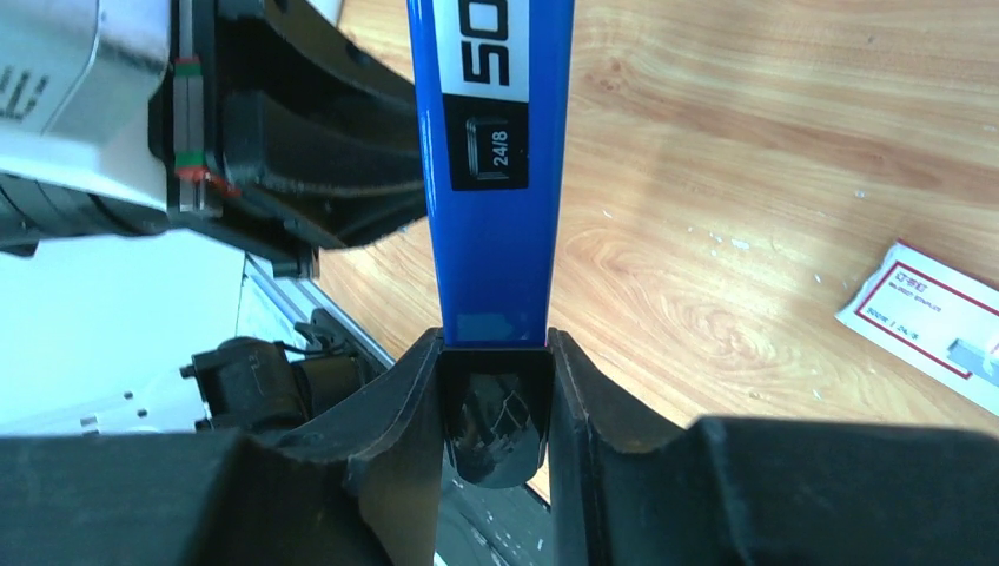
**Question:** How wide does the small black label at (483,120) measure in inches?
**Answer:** About 0.6 inches.

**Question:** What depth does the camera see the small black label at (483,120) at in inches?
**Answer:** Around 3.5 inches.

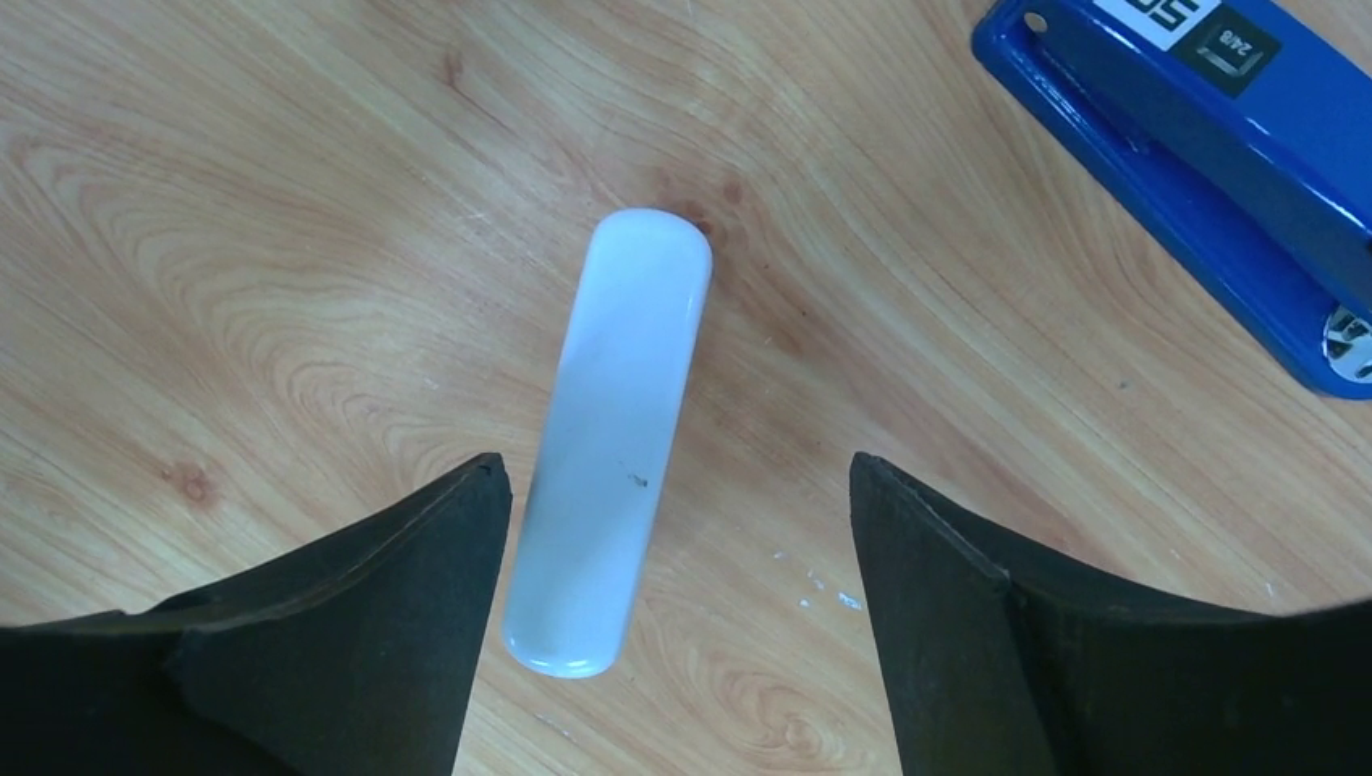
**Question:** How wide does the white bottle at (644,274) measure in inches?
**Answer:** About 1.1 inches.

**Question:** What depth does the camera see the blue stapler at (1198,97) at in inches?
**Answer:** Around 5.4 inches.

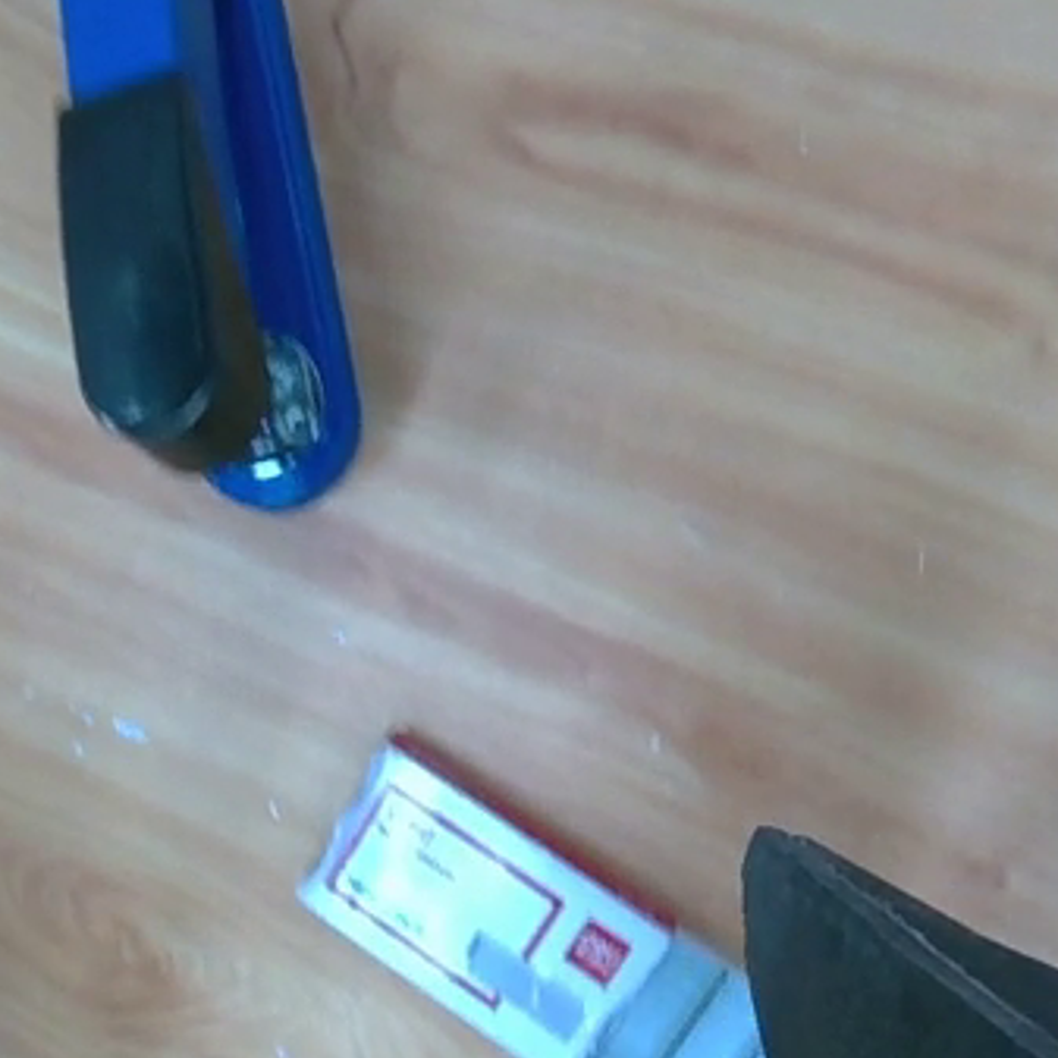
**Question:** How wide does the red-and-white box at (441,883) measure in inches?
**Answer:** About 1.5 inches.

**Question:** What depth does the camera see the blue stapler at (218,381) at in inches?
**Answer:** Around 8.9 inches.

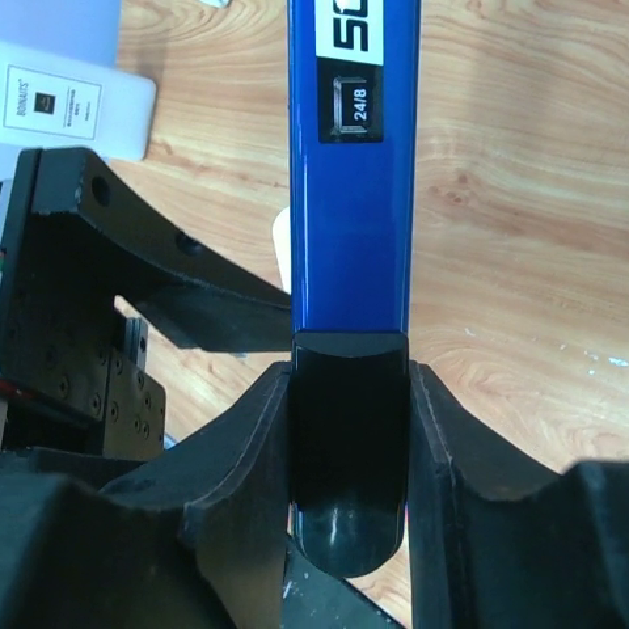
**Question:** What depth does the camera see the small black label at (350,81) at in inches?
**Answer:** Around 4.3 inches.

